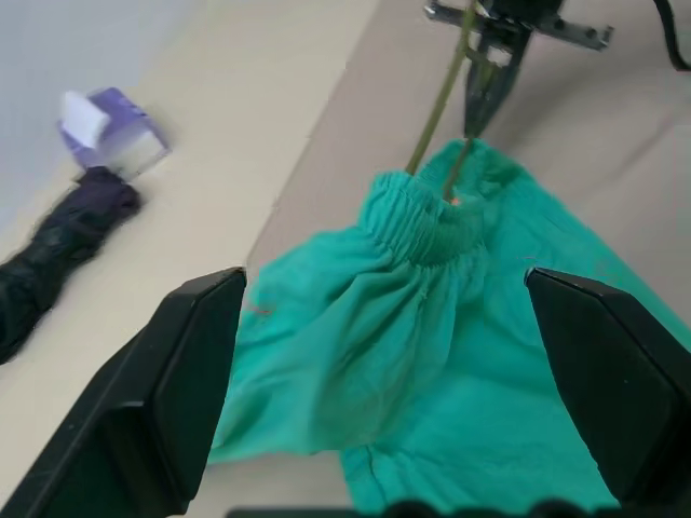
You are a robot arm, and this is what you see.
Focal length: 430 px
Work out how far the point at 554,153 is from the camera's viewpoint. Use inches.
14.1 inches
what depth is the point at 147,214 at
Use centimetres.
49.3 centimetres
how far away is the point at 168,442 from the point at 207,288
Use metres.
0.030 metres
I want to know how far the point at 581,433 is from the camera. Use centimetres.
8.3 centimetres
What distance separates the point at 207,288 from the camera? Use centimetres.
8.3 centimetres
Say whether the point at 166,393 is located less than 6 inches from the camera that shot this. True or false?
true
